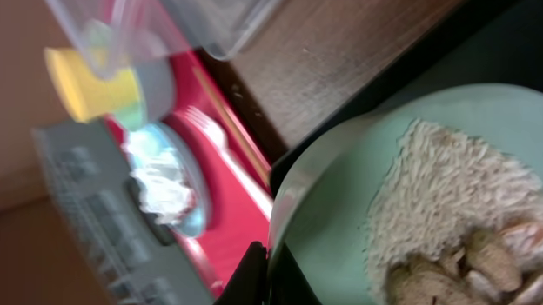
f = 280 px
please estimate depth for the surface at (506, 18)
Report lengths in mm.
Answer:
About 115 mm.
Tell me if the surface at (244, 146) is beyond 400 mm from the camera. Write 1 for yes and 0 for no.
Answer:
0
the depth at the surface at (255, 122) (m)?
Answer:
Its depth is about 0.243 m.
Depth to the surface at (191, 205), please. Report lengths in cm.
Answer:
Its depth is about 36.6 cm.
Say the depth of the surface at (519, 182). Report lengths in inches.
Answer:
Close to 4.2 in.
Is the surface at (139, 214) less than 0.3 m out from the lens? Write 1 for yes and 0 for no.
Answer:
0
